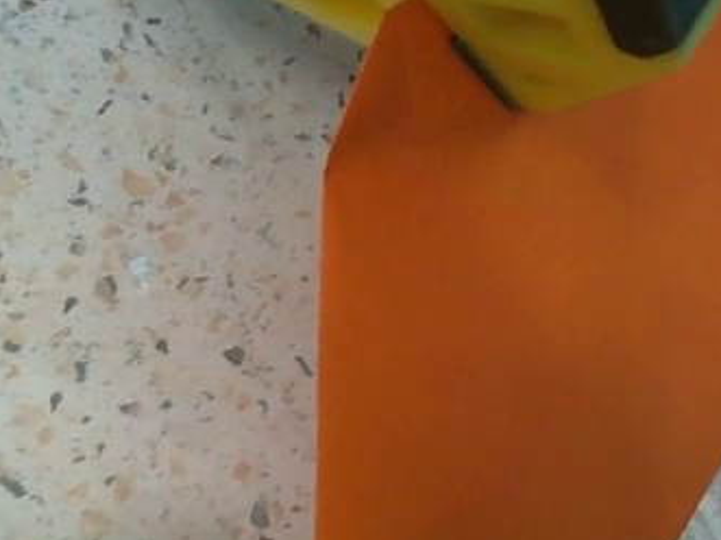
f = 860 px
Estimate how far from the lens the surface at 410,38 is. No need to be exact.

Looks like 9cm.

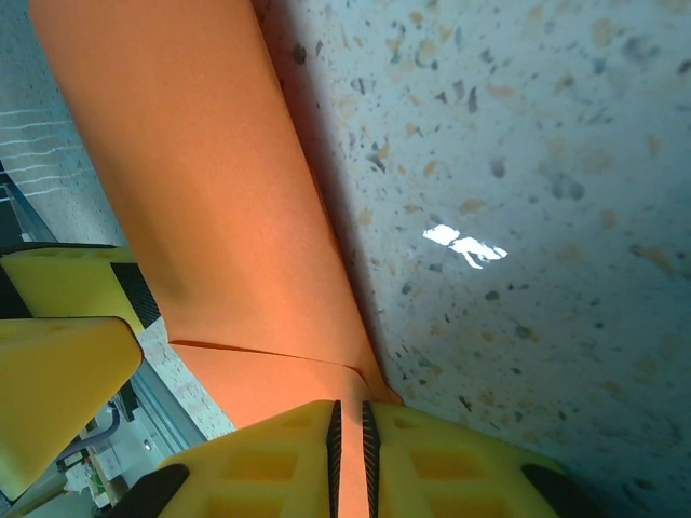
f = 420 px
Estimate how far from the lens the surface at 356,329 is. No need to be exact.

Looks like 9cm.

